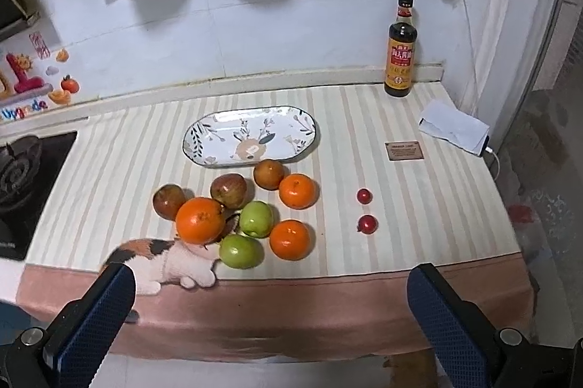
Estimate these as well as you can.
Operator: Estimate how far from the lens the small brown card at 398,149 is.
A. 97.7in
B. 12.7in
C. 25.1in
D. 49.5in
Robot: C.
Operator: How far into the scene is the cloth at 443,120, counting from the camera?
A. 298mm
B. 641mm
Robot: B.
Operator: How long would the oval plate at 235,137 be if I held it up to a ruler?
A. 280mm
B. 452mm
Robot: A.
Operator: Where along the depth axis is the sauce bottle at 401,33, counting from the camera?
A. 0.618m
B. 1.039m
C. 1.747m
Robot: A.
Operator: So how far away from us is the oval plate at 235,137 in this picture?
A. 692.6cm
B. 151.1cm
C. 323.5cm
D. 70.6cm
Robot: D.
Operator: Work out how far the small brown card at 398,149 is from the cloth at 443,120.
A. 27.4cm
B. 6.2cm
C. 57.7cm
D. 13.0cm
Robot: D.
